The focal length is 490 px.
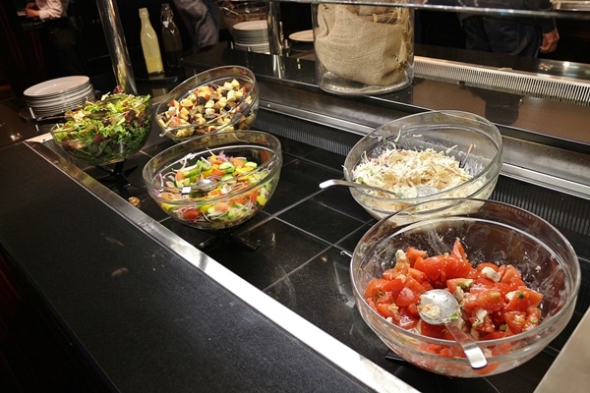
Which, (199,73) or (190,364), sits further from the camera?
(199,73)

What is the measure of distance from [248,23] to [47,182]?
3.99 feet

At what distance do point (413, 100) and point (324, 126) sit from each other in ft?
0.96

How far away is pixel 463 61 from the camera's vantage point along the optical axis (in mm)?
1484

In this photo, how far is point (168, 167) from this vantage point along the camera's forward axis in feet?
3.92

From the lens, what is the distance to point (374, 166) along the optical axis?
107 cm

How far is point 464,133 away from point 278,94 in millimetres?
652

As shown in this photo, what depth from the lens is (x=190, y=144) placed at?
1.24m

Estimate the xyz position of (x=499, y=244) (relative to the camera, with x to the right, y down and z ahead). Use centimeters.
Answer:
(34, 8, 81)

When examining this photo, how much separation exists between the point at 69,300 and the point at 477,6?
809 millimetres

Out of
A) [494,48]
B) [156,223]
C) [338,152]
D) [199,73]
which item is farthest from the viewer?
[494,48]

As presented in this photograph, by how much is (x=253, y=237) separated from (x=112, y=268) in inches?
11.6

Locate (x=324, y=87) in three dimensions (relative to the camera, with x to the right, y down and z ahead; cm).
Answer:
(8, -29, 133)

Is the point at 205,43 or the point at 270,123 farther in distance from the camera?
the point at 205,43

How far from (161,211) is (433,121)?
68cm

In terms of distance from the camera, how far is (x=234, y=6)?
264cm

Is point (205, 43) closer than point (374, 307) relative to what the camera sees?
No

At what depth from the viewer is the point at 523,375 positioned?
68 centimetres

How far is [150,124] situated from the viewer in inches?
55.9

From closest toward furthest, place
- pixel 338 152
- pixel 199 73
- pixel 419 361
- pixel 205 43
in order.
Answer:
1. pixel 419 361
2. pixel 338 152
3. pixel 199 73
4. pixel 205 43

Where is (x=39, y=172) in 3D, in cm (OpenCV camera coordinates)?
(-72, -7, 138)

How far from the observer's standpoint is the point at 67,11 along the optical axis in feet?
11.9

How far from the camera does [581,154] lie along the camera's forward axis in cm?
92
